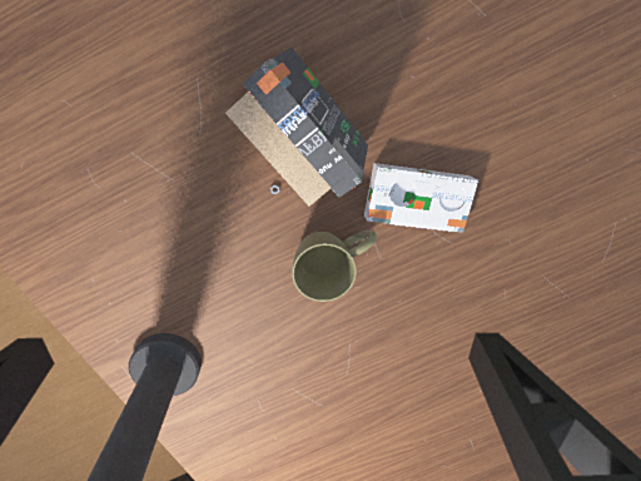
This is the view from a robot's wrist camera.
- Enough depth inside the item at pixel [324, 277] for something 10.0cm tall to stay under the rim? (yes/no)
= no
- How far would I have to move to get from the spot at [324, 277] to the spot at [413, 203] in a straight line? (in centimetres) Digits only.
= 14.0
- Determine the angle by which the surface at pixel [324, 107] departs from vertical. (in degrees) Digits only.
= 17
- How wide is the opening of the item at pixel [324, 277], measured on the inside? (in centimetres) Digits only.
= 6.8
